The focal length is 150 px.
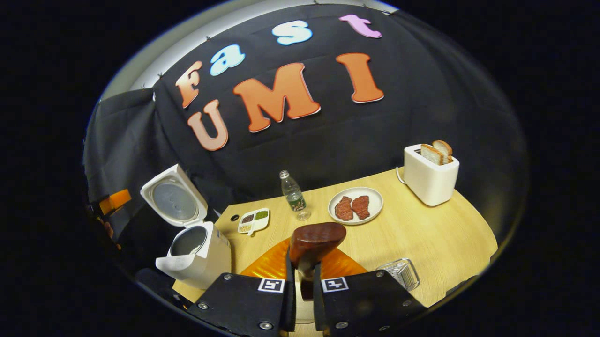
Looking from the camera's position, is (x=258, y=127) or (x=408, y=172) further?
(x=258, y=127)

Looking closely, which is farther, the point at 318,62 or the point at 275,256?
the point at 318,62

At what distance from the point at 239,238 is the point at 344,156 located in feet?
2.15

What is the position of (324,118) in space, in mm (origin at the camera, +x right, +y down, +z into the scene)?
(107, -275, 642)

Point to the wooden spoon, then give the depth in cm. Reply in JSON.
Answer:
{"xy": [314, 240], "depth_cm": 7.5}

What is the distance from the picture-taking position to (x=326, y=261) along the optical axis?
9.4cm

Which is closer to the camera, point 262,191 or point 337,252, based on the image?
point 337,252

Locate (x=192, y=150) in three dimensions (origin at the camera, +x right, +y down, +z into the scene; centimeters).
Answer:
(-70.6, -15.3, 79.8)

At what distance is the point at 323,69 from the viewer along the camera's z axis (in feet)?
1.73

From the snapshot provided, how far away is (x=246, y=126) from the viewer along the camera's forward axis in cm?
69.9

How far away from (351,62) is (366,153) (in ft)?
1.69

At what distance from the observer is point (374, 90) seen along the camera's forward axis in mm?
540

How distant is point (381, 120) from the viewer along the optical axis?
1.976 ft

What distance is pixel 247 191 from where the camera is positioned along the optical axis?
2.921 ft

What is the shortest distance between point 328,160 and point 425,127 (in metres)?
0.59

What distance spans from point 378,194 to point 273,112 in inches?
23.93

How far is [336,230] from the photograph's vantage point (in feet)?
0.26

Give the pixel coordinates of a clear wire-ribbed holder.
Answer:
(401,273)

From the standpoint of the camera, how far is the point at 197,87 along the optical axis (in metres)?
0.59
